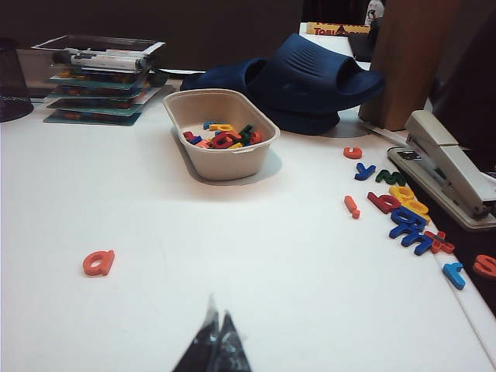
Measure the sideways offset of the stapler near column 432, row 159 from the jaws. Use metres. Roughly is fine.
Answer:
0.20 meters to the right.
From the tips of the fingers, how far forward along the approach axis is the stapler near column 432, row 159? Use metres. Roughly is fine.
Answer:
0.29 meters more.
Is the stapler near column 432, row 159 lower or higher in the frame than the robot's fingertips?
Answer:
In the frame, the stapler near column 432, row 159 appears higher than the robot's fingertips.
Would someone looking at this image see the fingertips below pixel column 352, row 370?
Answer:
No.
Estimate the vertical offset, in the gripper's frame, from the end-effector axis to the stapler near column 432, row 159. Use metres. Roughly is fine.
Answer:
Go 0.10 meters down.
